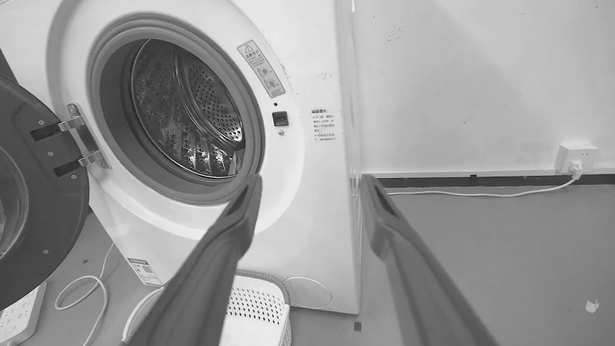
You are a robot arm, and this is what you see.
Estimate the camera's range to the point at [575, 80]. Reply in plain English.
The point at [575, 80] sits 68.6 centimeters from the camera.
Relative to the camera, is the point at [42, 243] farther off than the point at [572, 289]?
No
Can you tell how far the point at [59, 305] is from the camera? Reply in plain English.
The camera sees the point at [59, 305] at a depth of 71.5 centimeters.
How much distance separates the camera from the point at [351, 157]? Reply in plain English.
The point at [351, 157] sits 39.6 centimeters from the camera.
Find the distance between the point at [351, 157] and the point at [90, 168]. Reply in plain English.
distance from the point at [351, 157] to the point at [90, 168] is roughly 53.9 centimeters
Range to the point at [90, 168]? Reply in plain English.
From where the picture was taken, the point at [90, 168] is about 50.4 centimeters away.
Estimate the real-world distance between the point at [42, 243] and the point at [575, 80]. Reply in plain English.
Measured point to point, the point at [42, 243] and the point at [575, 80] are 136.6 centimeters apart.
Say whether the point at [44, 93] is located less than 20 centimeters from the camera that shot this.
No
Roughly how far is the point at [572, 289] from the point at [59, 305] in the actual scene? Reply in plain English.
distance from the point at [572, 289] to the point at [59, 305] is roughly 139.1 centimeters
